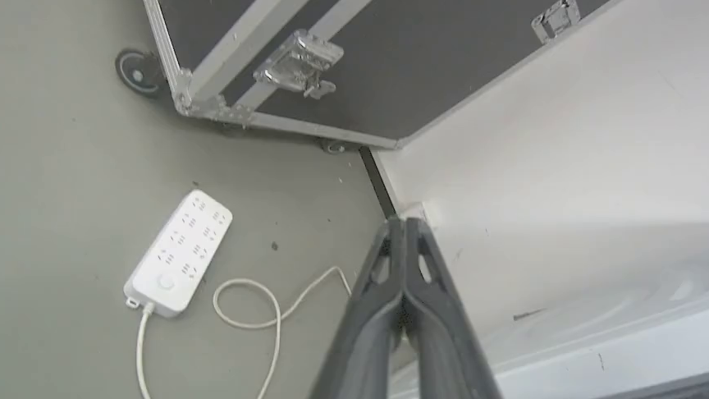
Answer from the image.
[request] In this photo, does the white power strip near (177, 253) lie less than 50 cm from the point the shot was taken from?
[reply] No.
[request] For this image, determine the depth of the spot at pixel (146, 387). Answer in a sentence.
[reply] Its depth is about 62.7 cm.
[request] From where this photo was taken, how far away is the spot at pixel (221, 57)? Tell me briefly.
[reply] About 74.0 cm.
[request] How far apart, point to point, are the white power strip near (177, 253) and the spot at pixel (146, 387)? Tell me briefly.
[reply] approx 21.7 cm
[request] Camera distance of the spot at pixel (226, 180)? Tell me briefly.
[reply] Depth: 94.2 cm.
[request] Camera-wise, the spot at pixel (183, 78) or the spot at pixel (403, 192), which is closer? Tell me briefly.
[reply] the spot at pixel (183, 78)
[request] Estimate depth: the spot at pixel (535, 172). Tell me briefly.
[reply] Around 108.3 cm.
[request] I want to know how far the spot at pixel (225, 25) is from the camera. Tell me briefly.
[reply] Maybe 73.8 cm.
